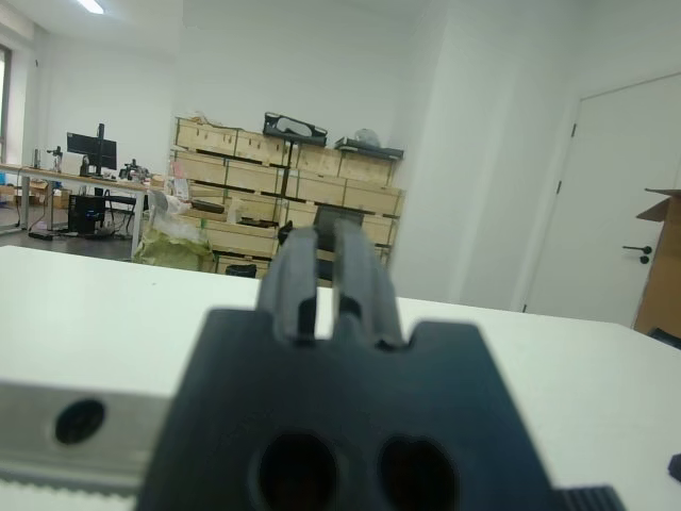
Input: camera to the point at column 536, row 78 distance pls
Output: 2.41 m
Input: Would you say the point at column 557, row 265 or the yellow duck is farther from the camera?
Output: no yellow duck visible
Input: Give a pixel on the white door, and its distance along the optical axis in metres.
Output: column 612, row 203, 1.91 m
